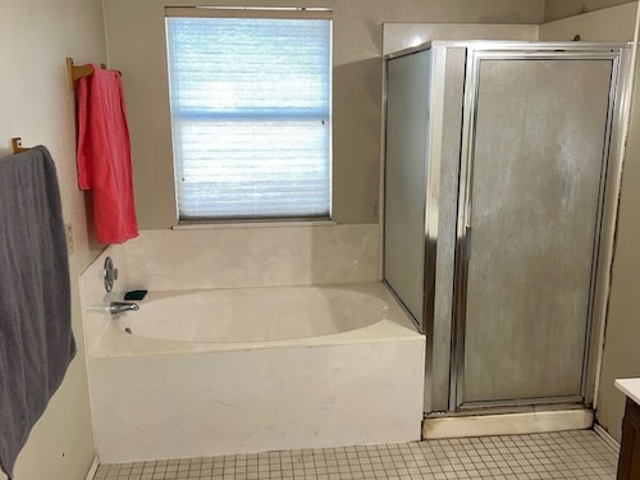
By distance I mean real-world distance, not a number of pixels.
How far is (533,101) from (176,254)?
203cm

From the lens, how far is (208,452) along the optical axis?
8.49 feet

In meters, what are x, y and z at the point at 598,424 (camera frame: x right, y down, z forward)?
(1.36, 0.90, 2.73)

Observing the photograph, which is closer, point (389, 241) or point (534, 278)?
point (534, 278)

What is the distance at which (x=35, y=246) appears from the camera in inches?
63.8

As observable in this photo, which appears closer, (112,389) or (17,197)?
(17,197)

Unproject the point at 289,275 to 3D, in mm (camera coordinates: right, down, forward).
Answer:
(-177, 212, 3329)

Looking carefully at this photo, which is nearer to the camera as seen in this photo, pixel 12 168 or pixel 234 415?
pixel 12 168

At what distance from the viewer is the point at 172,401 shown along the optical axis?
2513 millimetres

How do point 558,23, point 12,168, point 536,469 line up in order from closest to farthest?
point 12,168, point 536,469, point 558,23

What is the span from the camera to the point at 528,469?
2.47 metres

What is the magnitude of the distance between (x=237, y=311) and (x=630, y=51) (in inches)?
91.7

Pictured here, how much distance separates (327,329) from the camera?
325 cm

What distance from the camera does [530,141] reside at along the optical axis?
2449 millimetres

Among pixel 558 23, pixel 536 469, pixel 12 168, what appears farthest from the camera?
pixel 558 23

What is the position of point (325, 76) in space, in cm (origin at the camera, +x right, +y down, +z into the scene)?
(3, -91, 312)

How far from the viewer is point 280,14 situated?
3.00 meters

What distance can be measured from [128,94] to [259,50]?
73cm

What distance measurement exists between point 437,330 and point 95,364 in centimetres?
153

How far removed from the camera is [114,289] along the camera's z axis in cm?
298

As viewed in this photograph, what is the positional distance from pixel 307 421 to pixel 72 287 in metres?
1.19

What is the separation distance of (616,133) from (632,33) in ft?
1.37

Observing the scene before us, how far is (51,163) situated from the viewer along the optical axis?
1.73 m
